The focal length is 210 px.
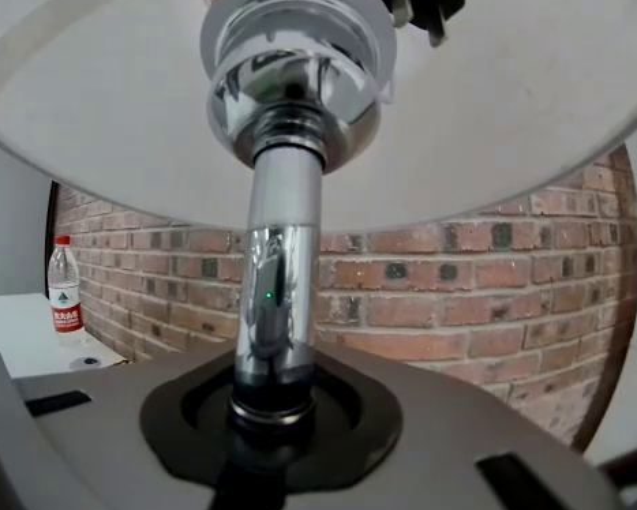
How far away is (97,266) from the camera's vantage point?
1.518 ft

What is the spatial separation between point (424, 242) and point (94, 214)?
0.976m

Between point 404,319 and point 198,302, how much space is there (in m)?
0.395

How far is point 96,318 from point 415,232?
39.03 inches

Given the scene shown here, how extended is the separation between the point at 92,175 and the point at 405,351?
43.2 centimetres

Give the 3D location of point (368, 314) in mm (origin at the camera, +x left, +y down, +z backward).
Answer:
(-83, 96, -337)

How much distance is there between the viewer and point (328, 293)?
0.346m

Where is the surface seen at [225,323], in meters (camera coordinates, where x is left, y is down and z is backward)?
(0.181, 0.142, -0.378)

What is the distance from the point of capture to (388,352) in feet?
1.091

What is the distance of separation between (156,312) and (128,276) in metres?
0.151

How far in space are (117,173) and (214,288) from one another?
0.333m

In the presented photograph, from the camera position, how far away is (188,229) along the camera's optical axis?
38.9 centimetres

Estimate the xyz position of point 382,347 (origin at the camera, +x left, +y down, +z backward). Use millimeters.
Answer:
(-109, 152, -334)

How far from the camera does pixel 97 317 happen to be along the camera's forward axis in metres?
0.471

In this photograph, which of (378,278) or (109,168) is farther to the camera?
(378,278)

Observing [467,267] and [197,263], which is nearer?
[467,267]

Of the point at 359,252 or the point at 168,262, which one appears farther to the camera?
the point at 168,262

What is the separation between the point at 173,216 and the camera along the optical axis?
11.1 centimetres

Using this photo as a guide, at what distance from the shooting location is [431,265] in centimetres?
32.0

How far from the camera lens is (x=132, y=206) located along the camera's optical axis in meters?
0.095

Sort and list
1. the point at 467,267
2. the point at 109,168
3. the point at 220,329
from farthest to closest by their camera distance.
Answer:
1. the point at 220,329
2. the point at 467,267
3. the point at 109,168

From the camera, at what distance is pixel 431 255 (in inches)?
12.60

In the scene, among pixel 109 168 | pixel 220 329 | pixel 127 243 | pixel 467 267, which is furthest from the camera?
pixel 127 243
